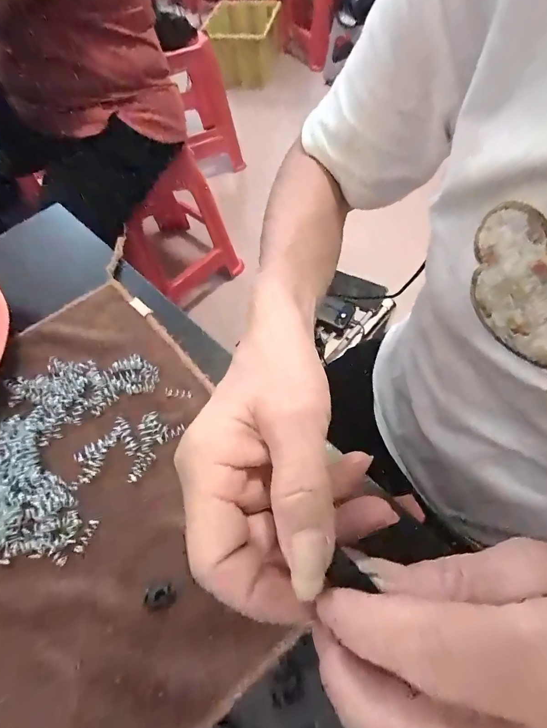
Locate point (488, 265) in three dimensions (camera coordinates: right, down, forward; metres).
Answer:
(0.128, -0.059, 0.205)

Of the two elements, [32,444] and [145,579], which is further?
[32,444]

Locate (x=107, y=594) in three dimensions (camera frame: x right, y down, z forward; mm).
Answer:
(-88, 122, 199)

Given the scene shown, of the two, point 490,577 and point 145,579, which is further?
point 145,579

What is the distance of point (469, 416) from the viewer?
280mm

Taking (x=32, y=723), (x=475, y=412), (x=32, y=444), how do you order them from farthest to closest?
(x=475, y=412), (x=32, y=444), (x=32, y=723)

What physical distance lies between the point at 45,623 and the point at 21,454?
94 mm

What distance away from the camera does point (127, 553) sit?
20.7 centimetres

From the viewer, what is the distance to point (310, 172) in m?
0.288

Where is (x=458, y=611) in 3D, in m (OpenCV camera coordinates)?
(0.054, 0.071, 0.107)

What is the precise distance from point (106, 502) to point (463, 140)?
29.3cm

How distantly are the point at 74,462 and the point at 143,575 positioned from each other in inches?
3.16

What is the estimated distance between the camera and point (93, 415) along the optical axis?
9.59 inches

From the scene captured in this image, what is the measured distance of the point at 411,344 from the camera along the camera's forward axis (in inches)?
13.29

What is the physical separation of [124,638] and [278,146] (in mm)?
669

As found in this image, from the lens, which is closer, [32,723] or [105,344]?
[32,723]

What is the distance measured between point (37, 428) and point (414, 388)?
0.985ft

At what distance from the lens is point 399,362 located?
358 mm

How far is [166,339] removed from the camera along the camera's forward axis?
0.890ft

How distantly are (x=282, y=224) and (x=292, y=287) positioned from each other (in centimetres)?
8.6

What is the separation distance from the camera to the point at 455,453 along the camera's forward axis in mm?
292

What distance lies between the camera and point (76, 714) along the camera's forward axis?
0.176 metres

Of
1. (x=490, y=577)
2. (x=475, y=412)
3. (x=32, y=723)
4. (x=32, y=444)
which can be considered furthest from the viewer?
(x=475, y=412)
